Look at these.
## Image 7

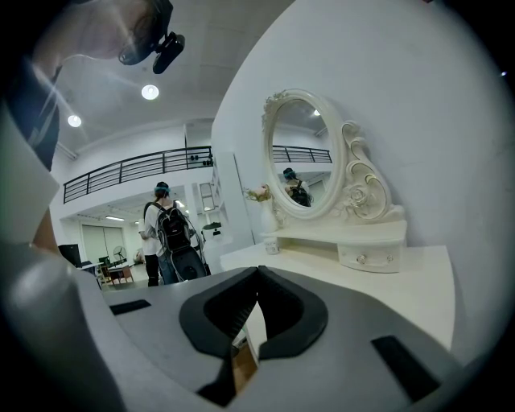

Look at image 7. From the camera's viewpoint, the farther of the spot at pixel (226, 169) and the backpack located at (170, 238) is the spot at pixel (226, 169).
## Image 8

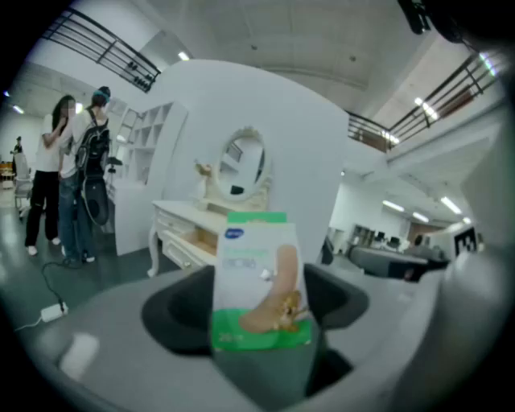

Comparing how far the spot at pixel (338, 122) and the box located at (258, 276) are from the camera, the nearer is the box located at (258, 276).
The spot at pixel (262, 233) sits 0.10 meters from the camera.
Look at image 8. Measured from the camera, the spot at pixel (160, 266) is 0.97 meters away.
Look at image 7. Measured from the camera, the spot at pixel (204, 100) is 3.32 meters away.
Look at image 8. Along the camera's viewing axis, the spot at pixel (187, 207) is 0.94 meters out.
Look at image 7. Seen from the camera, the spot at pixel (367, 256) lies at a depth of 0.22 meters.
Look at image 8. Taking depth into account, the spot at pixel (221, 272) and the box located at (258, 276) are 0.03 meters apart.
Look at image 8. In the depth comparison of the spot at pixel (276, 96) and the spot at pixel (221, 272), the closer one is the spot at pixel (221, 272).
